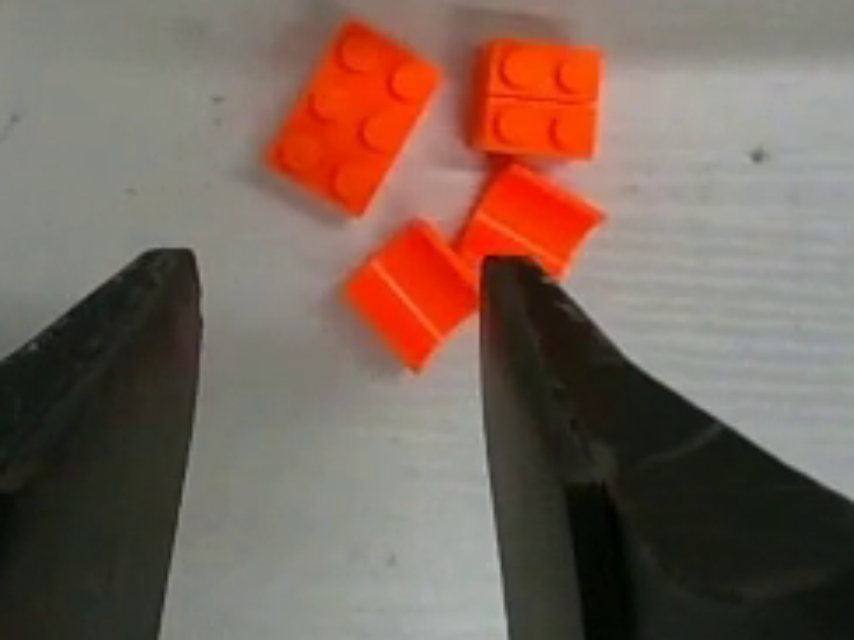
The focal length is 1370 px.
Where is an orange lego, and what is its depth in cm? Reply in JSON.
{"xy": [369, 96], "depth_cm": 19.0}
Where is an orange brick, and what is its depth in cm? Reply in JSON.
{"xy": [530, 218], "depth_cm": 19.8}
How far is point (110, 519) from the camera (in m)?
0.104
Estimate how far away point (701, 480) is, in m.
0.085
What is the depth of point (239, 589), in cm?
19.5
